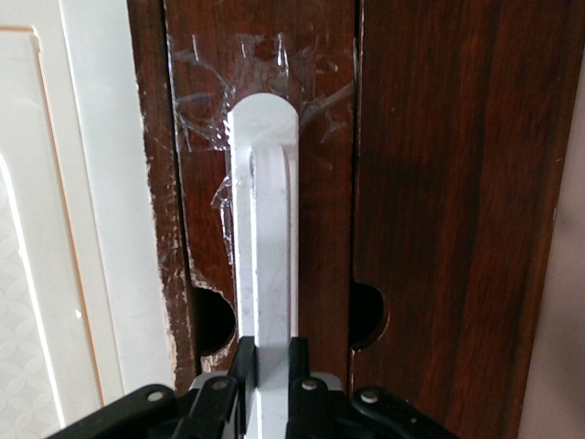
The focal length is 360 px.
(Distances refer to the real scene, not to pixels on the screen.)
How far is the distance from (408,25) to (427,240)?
4.10 inches

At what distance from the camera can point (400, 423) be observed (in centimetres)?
9.5

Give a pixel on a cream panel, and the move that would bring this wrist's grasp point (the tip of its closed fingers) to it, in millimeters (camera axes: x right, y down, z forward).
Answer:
(82,201), offset (-88, -63, 2)

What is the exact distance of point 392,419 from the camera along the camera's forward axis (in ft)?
0.318

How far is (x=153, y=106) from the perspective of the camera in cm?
15.2

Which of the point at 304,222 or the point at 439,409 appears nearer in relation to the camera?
the point at 304,222

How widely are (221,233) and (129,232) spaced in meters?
0.045

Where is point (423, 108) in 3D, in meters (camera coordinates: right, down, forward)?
(0.062, -0.056, 0.169)

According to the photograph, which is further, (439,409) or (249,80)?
(439,409)

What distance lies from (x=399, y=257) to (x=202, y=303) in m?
0.106

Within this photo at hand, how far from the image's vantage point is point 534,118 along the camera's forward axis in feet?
0.589

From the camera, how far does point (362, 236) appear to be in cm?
18.1

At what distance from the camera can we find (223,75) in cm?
15.2

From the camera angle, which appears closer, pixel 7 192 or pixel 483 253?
pixel 7 192

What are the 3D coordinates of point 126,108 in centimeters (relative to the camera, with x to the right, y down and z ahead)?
(-7.5, -5.2, 15.7)

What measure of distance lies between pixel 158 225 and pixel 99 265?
39mm

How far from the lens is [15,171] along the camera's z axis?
0.523 feet

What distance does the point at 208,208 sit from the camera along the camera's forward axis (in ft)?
0.545
